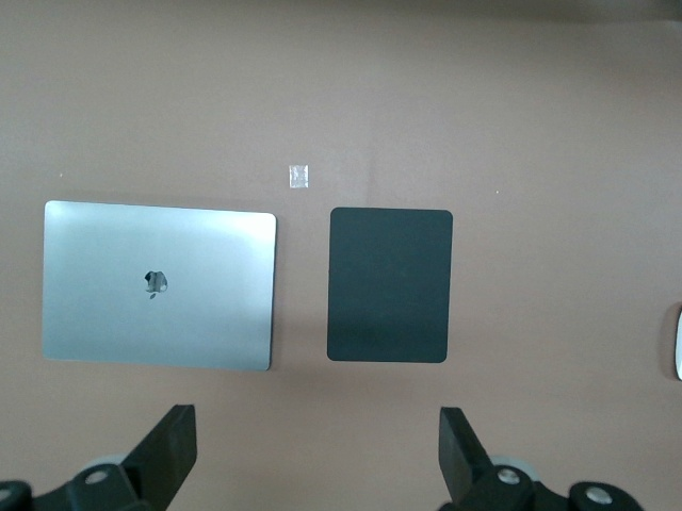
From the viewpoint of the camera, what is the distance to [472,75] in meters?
0.539

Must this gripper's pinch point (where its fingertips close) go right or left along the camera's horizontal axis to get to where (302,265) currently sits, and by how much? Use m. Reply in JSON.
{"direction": "left", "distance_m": 0.046}

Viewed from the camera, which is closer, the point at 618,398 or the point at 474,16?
the point at 474,16

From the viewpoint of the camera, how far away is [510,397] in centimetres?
56.8

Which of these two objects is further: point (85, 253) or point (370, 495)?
point (370, 495)

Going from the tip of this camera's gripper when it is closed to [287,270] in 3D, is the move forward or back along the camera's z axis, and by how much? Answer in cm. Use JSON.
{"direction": "forward", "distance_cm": 38.9}

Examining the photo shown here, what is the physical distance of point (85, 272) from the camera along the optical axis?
0.541 meters

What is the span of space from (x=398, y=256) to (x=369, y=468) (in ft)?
0.984

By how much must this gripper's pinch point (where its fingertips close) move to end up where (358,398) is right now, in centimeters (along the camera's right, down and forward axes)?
(3.0, 12.8, 40.2)

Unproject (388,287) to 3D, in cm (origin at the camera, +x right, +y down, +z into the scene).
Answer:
(5.9, 3.7, 55.6)

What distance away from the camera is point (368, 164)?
21.47 inches

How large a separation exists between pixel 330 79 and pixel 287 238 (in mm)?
217

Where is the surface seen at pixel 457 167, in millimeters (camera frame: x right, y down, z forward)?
(150, -123, 547)

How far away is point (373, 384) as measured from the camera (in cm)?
56.5

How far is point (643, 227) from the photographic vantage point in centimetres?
55.4

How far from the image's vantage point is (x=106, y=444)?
56.7 centimetres

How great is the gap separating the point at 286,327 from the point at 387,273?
155 millimetres

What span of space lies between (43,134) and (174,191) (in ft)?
0.613

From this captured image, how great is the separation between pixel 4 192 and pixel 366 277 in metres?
0.493

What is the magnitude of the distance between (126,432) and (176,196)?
1.095ft

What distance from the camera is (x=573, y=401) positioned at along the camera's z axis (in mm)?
569

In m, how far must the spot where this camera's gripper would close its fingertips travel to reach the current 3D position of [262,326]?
0.398

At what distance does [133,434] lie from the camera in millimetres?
567

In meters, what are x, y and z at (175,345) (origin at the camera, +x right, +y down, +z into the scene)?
(-0.226, 0.114, 0.550)
